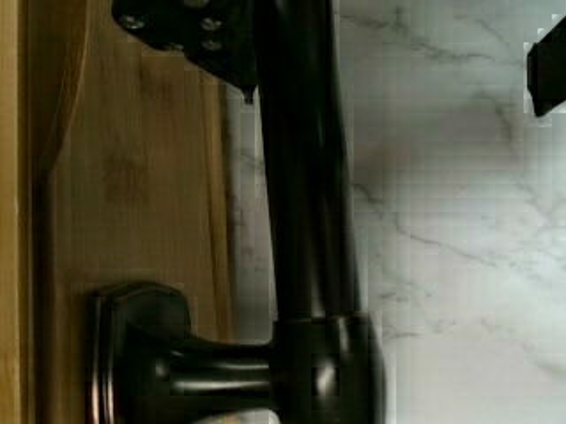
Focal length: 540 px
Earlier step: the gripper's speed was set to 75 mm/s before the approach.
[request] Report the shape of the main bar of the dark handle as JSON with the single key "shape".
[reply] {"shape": "cylinder"}
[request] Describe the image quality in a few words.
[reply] Soft, with visible compression artifacts
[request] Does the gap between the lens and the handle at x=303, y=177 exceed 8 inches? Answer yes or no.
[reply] No.
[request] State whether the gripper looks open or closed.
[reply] It looks open
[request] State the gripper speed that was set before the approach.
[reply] The gripper speed was set to 75 mm/s.
